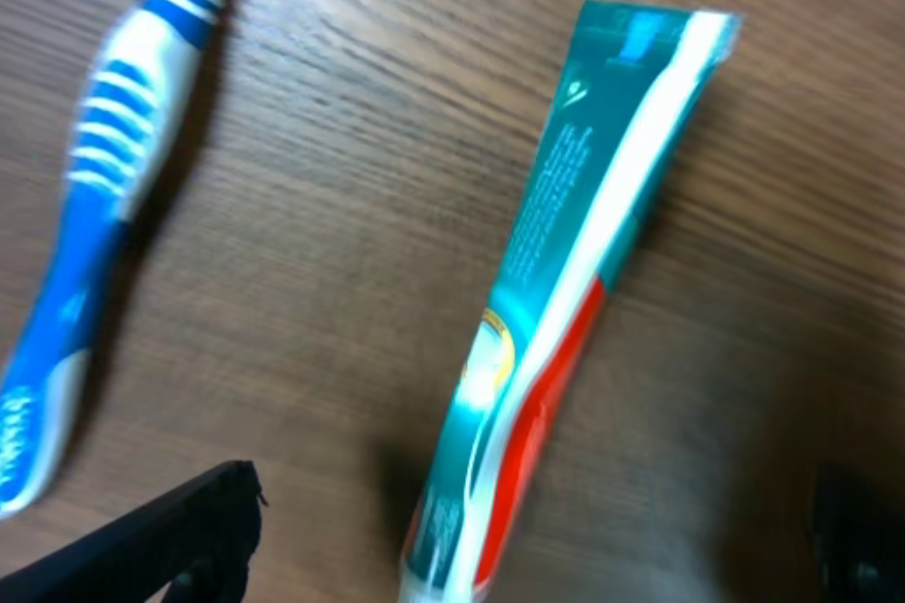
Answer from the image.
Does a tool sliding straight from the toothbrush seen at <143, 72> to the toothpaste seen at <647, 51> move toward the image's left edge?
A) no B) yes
A
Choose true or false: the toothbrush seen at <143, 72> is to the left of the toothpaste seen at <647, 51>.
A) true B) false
A
